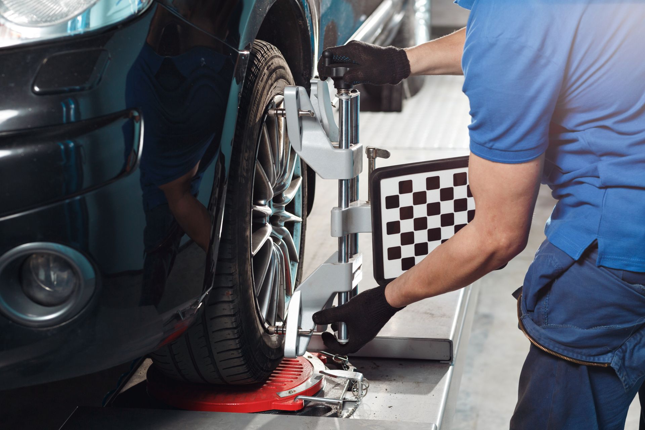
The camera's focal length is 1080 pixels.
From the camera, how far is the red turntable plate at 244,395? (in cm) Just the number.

207.2

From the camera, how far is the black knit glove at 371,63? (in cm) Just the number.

201.2

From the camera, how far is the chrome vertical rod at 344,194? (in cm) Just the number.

203.7

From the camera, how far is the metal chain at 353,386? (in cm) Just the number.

215.7

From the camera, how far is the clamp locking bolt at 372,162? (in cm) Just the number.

207.3

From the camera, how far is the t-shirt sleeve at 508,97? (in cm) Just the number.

160.6

